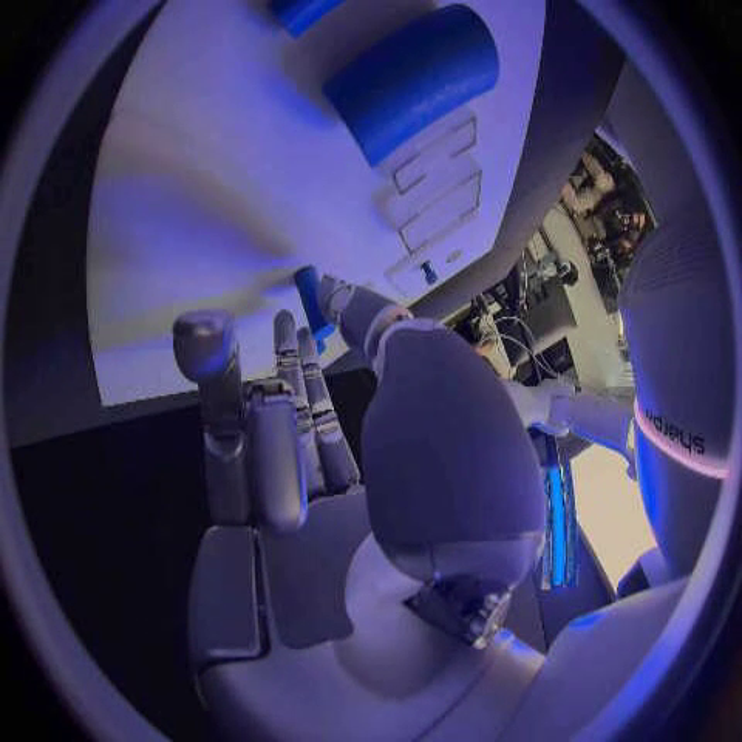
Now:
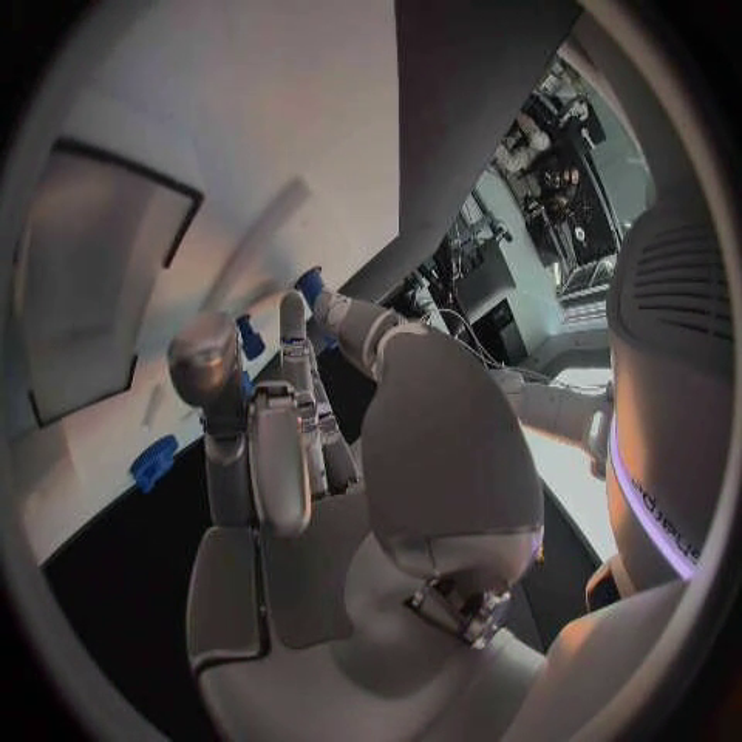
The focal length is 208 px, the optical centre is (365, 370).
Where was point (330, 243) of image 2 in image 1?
[467, 242]
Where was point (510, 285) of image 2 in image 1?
[572, 325]
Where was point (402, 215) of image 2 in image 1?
[497, 237]
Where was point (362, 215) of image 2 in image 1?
[483, 232]
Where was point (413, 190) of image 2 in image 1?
[506, 224]
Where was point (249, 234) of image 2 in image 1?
[455, 223]
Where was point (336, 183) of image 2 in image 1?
[483, 214]
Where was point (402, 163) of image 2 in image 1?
[506, 209]
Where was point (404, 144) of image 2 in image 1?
[509, 201]
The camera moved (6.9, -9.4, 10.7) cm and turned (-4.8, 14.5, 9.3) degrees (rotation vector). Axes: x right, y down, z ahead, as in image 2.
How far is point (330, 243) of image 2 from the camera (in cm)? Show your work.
In image 1: (467, 242)
Lens distortion: too large to triangulate
Depth ≈ 12.5 cm
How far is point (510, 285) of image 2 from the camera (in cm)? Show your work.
In image 1: (572, 325)
Lens distortion: too large to triangulate
Depth ≈ 122.9 cm
